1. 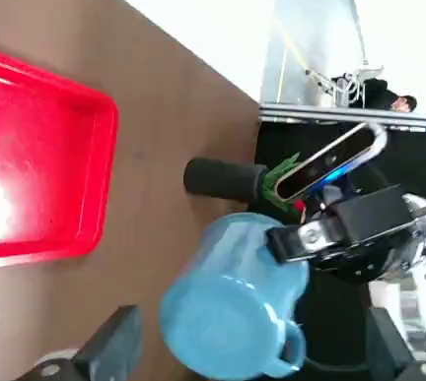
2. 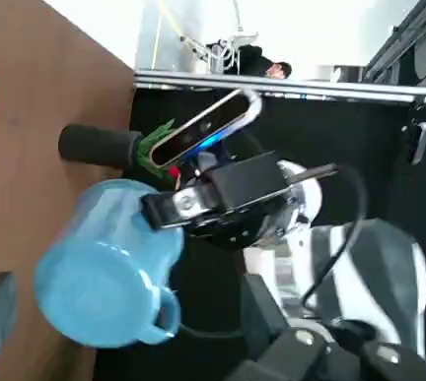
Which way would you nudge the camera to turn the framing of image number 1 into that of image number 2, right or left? right
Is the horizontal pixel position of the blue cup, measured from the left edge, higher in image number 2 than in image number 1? no
